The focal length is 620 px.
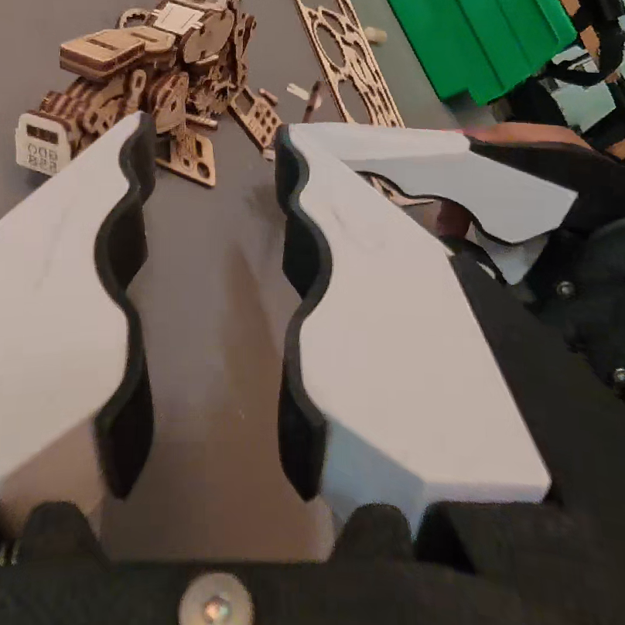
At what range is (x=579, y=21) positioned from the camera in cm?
155.2

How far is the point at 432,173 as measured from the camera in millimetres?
215

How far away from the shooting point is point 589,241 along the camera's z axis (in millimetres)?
229

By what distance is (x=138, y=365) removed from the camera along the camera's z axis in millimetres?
78

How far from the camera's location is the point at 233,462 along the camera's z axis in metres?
0.208

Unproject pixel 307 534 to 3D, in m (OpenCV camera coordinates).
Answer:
(-0.004, 0.071, 0.229)

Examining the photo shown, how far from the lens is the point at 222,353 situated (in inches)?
8.56

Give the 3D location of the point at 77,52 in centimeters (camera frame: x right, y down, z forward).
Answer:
(-6.1, -6.8, 14.6)

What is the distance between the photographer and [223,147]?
25.2 cm

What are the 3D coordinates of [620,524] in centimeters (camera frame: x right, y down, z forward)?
(2.9, 1.9, 7.0)

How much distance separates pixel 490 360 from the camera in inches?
3.29

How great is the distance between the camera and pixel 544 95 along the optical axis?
216.0cm
